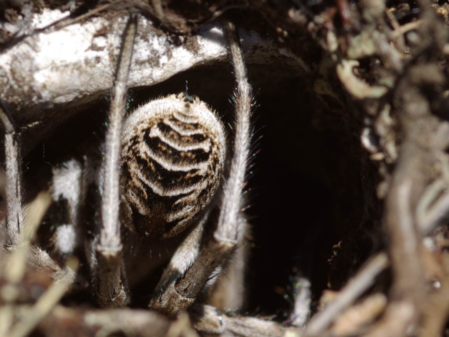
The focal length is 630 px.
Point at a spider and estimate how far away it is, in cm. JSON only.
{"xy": [156, 200], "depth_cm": 6.7}
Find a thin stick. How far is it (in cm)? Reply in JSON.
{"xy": [34, 315], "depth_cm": 5.0}
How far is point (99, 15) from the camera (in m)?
0.060
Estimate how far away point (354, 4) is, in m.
0.056
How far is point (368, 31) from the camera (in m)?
0.056
